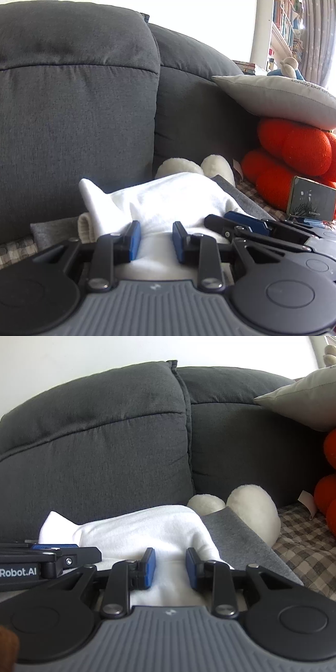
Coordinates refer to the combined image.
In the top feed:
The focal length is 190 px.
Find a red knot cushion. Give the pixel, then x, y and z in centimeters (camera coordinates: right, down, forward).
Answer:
(307, 155), at (33.7, -3.7, 37.5)

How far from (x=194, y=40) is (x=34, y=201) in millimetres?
620

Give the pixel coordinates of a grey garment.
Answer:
(243,197)

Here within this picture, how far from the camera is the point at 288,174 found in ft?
1.388

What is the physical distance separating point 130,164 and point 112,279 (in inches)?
11.48

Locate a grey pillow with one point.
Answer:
(281, 101)

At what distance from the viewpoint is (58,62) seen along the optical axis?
257 mm

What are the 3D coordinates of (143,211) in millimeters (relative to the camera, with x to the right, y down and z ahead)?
(-19, 35, 152)

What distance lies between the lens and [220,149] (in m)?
0.532

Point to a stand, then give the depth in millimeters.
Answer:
[313,199], 327 millimeters

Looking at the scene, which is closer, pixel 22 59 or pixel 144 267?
pixel 144 267

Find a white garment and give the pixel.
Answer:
(165, 201)

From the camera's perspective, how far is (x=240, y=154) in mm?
569

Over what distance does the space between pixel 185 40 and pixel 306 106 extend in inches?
14.91

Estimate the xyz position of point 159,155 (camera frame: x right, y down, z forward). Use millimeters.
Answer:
(-19, -29, 446)

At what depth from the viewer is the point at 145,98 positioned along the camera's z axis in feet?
1.212

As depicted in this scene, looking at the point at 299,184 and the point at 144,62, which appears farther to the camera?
the point at 144,62

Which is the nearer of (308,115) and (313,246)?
(313,246)

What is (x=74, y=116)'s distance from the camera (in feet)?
0.892

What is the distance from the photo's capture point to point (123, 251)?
0.088 meters

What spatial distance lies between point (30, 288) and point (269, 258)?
9.9cm

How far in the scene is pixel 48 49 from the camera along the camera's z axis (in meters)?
0.243
